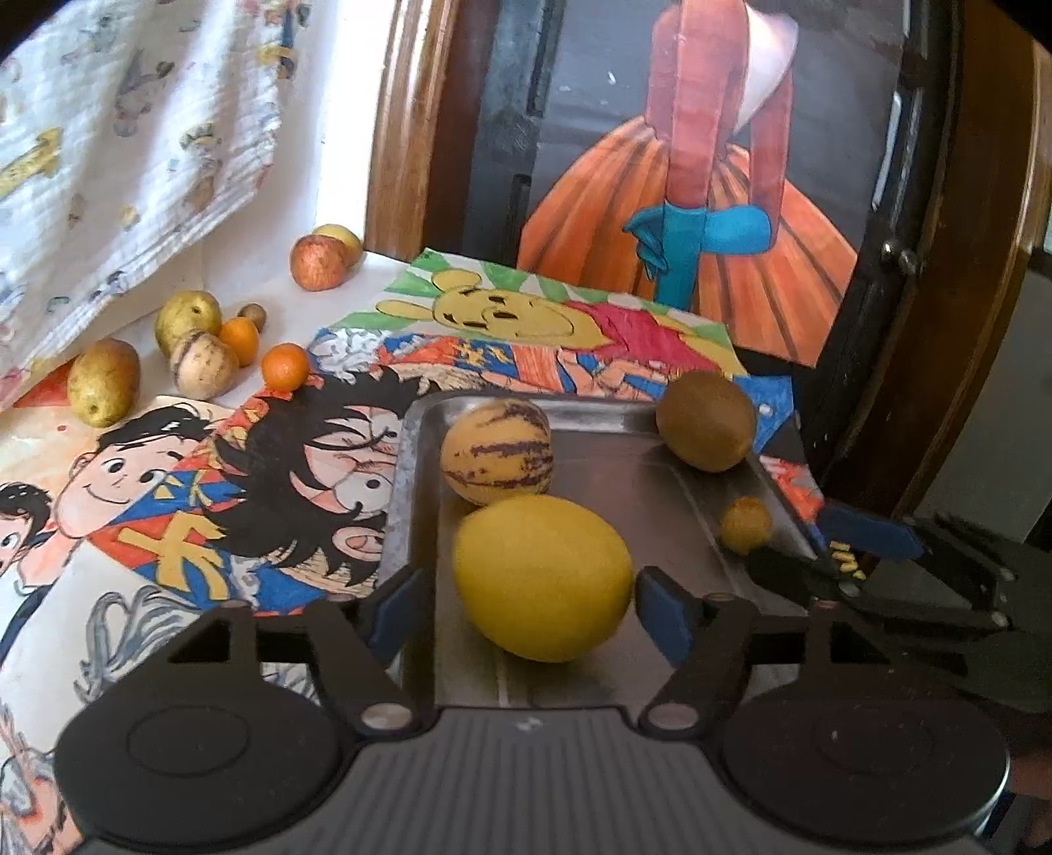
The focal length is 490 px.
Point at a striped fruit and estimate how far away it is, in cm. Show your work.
Pixel: (497, 451)
Opposite edges: (440, 463), (551, 438)
Size in pixels = √((551 - 440)² + (463 - 438)²) = 114 px
True size ≈ 5.0 cm
Distance from the camera = focal length · true size / size in pixels = 490 · 5.0 / 114 = 21.5 cm
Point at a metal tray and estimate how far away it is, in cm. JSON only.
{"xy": [658, 487], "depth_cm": 26.0}
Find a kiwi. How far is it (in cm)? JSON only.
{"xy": [707, 421], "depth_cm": 25.3}
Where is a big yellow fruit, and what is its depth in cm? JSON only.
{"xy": [543, 577], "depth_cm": 12.5}
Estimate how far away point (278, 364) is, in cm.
27.0
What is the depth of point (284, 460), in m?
0.23
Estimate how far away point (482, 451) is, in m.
0.20
